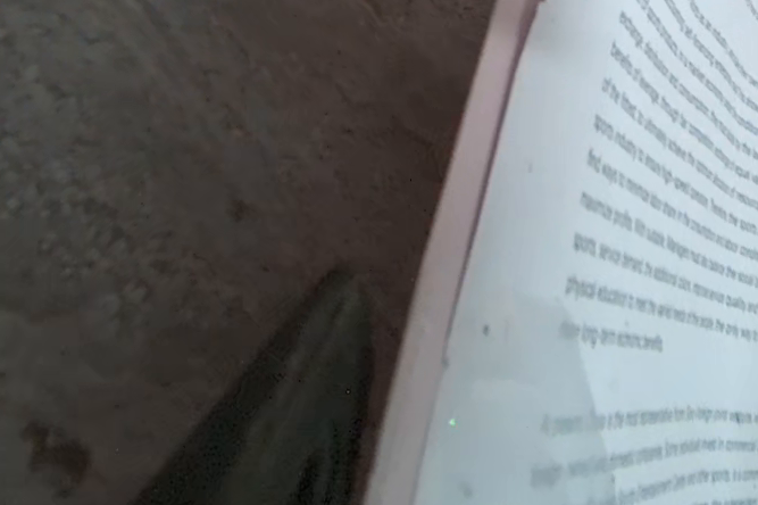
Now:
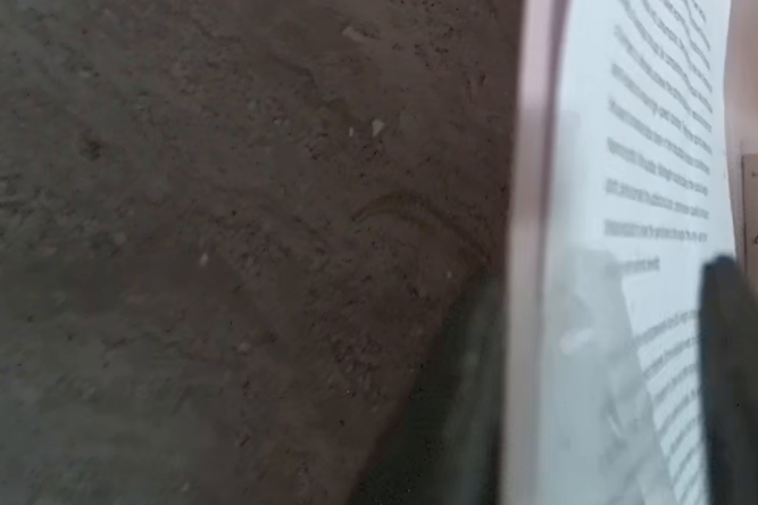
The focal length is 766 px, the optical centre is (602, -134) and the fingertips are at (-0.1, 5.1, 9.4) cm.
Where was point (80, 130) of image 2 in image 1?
[228, 190]
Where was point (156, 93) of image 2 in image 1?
[296, 157]
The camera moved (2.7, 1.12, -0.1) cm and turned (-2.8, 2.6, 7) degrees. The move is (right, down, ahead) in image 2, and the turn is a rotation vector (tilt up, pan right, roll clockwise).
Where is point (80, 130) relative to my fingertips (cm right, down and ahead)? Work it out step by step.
Same point in image 1: (228, 190)
Lens distortion: small
Corrected for the turn = (228, 190) rotated by (2.8, -2.6, -7) degrees = (233, 198)
Disparity in x = 233 - 80 = 153 px
Pixels from centre = 233 - 602 = -369 px
Depth = (focal length * move right - pixels from centre * move ahead) / disparity = (766 * 2.7 - (-369) * (-0.1)) / 153 = (2068.2 - 36.9) / 153 = 2031.3 / 153 = 13.3 cm
Right of the camera: about -9.1 cm
Down from the camera: about 4.3 cm
Offset = (right, down, depth) - fingertips = (-9.1, 4.3, 13.3) - (-0.1, 5.1, 9.4) = (-9.0, -0.8, 3.9) cm
Between the fingers? no
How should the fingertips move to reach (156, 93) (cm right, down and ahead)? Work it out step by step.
Same point in image 1: (296, 157)
Lens distortion: small
Corrected for the turn = (296, 157) rotated by (2.8, -2.6, -7) degrees = (297, 157)
Disparity in x = 297 - 156 = 141 px
Pixels from centre = 297 - 602 = -305 px
Depth = (focal length * move right - pixels from centre * move ahead) / disparity = (766 * 2.7 - (-305) * (-0.1)) / 141 = (2068.2 - 30.5) / 141 = 2037.7 / 141 = 14.5 cm
Right of the camera: about -8.4 cm
Down from the camera: about 4.0 cm
Offset = (right, down, depth) - fingertips = (-8.4, 4.0, 14.5) - (-0.1, 5.1, 9.4) = (-8.3, -1.1, 5.1) cm
Between the fingers? no
